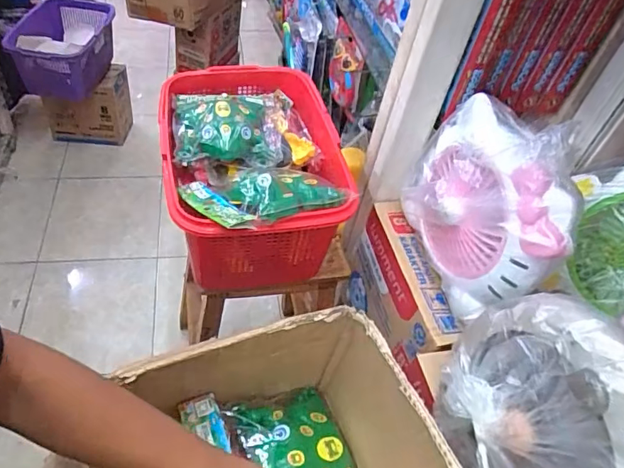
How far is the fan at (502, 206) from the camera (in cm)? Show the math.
Edge pixels: (476, 93), (476, 317)
Real size ≈ 29.7 cm
Apparent size = 317 - 93 = 224 px
Focal length ≈ 490 px
Depth = focal length · real size / apparent size = 490 · 29.7 / 224 = 65.0 cm
